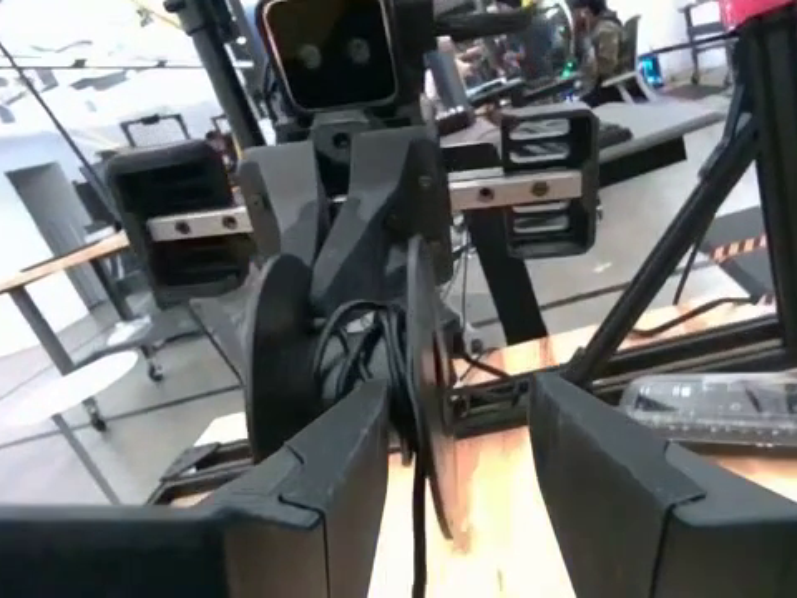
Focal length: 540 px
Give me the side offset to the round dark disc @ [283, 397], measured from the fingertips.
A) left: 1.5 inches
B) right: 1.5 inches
A)
